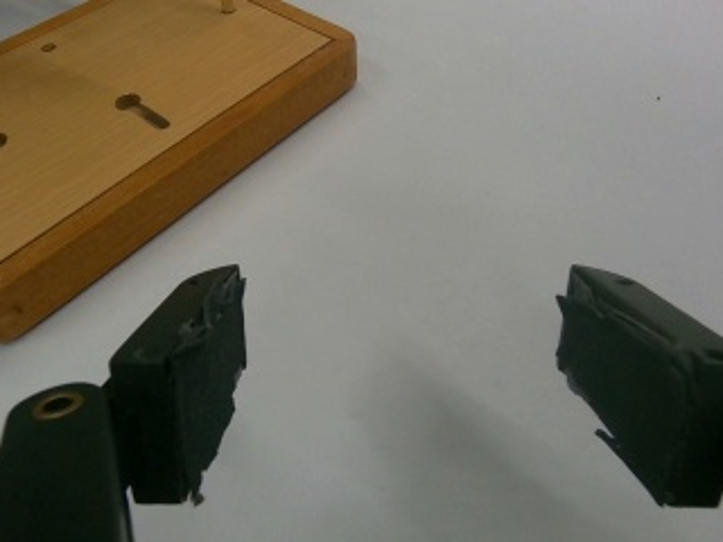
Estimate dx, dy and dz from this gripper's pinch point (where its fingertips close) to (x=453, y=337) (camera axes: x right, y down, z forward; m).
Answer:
(0.019, 0.014, 0.036)

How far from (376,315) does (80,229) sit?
9.4cm

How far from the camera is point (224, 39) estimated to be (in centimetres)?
20.3

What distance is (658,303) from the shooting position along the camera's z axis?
0.079m

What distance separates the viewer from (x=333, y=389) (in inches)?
5.51

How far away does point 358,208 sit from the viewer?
0.582 ft

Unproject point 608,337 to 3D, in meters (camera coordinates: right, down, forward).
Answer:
(0.041, 0.011, 0.081)

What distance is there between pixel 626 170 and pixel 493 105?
5.9 cm

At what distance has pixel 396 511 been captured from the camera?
0.400ft

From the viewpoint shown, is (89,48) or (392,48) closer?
(89,48)

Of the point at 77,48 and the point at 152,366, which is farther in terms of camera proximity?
the point at 77,48

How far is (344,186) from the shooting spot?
7.22 inches

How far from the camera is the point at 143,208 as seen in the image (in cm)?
16.1

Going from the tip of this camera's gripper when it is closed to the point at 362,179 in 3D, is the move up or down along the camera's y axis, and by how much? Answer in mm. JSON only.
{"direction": "up", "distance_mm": 41}

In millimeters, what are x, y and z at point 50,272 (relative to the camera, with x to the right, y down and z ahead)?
(-93, 0, 146)

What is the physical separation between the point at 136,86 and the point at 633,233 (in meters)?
0.189

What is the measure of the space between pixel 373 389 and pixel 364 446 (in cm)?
1.6

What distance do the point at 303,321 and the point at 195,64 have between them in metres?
0.116

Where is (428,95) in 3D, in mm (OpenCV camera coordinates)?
(29, -76, 212)

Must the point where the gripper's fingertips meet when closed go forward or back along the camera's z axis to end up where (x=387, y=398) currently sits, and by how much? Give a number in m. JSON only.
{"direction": "forward", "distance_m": 0.026}

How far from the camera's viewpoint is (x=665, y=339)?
71 mm

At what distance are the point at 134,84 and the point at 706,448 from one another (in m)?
0.204

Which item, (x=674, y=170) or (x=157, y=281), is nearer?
(x=157, y=281)

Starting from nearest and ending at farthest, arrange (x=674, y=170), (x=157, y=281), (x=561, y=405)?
(x=561, y=405)
(x=157, y=281)
(x=674, y=170)

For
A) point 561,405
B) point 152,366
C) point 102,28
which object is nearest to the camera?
point 152,366

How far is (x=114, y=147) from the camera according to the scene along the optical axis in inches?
6.60

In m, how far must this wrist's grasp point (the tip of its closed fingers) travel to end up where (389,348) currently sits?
0.038
